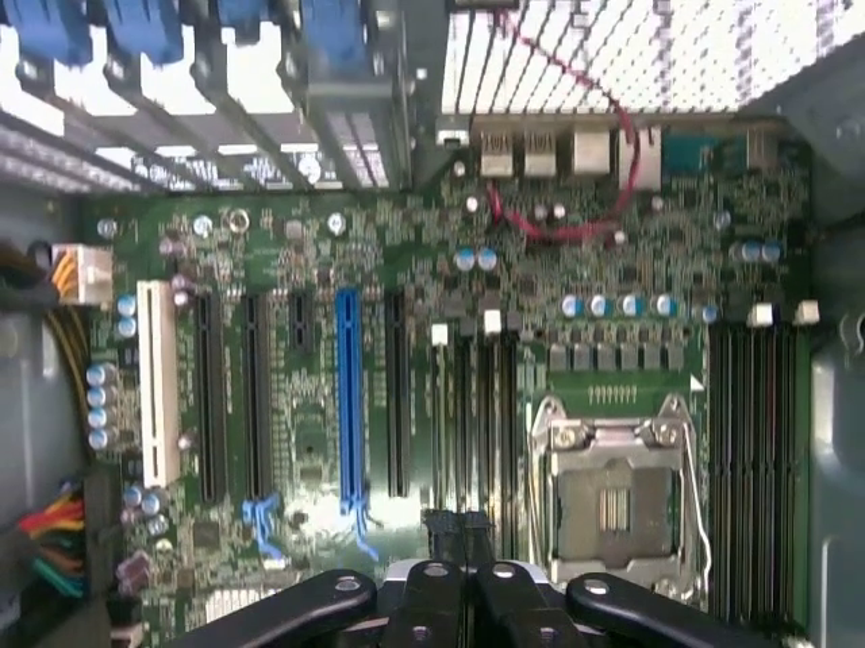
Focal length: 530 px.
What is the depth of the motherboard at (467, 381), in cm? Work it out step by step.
Real size ≈ 31.3 cm
Edge pixels: (94, 407), (800, 358)
Size in pixels = √((800 - 94)² + (407 - 358)²) = 708 px
Distance = focal length × real size / size in pixels = 530 × 31.3 / 708 = 23.4 cm
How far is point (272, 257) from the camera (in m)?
0.236
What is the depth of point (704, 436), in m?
0.242
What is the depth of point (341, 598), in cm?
8.8
